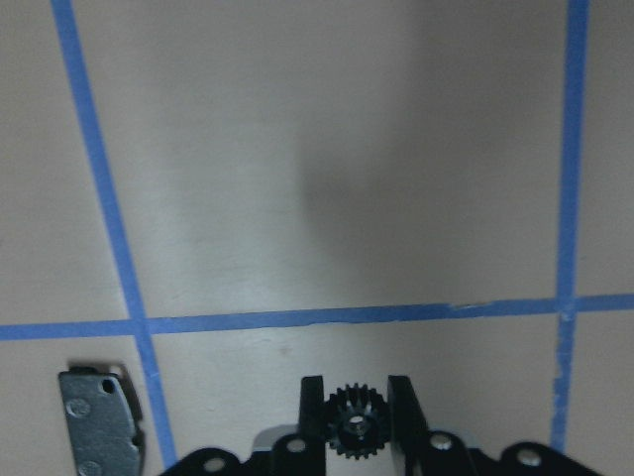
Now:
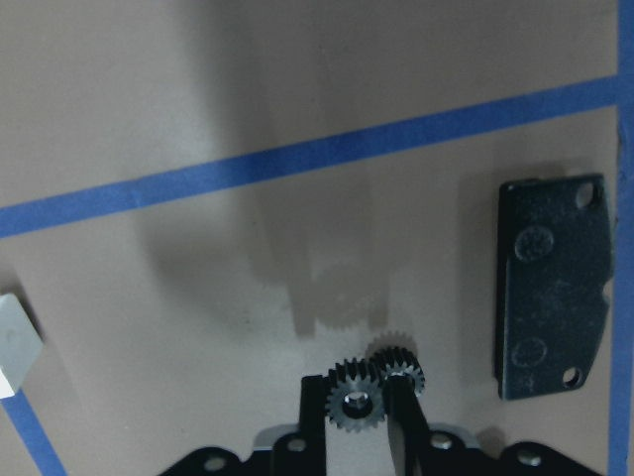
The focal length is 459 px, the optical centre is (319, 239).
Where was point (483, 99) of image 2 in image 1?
[52, 322]
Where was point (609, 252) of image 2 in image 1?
[129, 419]
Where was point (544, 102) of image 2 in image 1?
[88, 329]
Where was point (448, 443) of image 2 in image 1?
on the gripper
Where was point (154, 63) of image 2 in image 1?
out of view
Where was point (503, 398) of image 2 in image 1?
out of view
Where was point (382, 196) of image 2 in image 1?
out of view
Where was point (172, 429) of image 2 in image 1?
out of view
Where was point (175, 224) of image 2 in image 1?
out of view
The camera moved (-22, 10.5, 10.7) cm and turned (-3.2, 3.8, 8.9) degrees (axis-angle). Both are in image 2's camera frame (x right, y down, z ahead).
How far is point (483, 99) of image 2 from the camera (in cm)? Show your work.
Match in image 1: (52, 322)
Lens distortion: small
Corrected for the turn = (52, 322) rotated by (3.2, -3.8, -8.9) degrees = (28, 342)
Disparity in x = 28 − 483 = -455 px
Pixels from centre = 28 − 319 = -291 px
Depth = (focal length × move right − pixels from centre × move ahead) ÷ disparity = (459 × (-22) − (-291) × 10.7) ÷ (-455) = (-10098 − (-3113.7)) ÷ (-455) = -6984.3 ÷ (-455) = 15.4 cm
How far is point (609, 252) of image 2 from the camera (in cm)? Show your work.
Match in image 1: (129, 419)
Lens distortion: small
Corrected for the turn = (129, 419) rotated by (3.2, -3.8, -8.9) degrees = (126, 424)
Disparity in x = 126 − 609 = -483 px
Pixels from centre = 126 − 319 = -193 px
Depth = (focal length × move right − pixels from centre × move ahead) ÷ disparity = (459 × (-22) − (-193) × 10.7) ÷ (-483) = (-10098 − (-2065.1)) ÷ (-483) = -8032.9 ÷ (-483) = 16.6 cm
